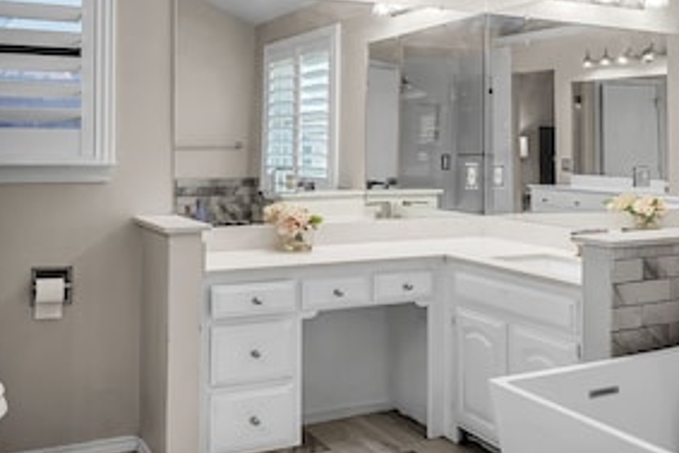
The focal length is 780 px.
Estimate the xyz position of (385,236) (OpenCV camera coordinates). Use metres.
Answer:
(0.22, 0.04, 3.96)

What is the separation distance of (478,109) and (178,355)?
2006 millimetres

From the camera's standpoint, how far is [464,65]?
4.09 m

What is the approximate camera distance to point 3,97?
10.1ft

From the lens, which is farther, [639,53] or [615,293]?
[639,53]

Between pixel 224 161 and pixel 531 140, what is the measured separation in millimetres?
1486

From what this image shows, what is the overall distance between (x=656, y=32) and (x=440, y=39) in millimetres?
1117

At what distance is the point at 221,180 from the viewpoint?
11.6 ft

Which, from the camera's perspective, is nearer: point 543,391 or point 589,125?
point 543,391

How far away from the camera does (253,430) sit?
3.25m

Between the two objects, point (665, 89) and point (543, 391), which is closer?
point (543, 391)

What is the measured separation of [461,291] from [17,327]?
189 centimetres

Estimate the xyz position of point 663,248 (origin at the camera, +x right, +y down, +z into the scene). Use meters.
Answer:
(1.10, 0.06, 2.78)

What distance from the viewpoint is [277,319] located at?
3250 mm

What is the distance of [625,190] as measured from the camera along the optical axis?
3.47 metres

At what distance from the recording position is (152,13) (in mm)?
3356

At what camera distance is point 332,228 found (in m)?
3.81

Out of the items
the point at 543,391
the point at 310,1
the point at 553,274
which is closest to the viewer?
the point at 543,391

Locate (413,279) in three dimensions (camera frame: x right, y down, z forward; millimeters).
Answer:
(320, 223, 3515)

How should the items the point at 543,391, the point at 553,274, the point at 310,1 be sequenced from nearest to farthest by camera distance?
1. the point at 543,391
2. the point at 553,274
3. the point at 310,1

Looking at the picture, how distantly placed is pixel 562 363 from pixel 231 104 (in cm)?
177

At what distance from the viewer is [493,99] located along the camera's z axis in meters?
4.00

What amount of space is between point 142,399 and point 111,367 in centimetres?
19
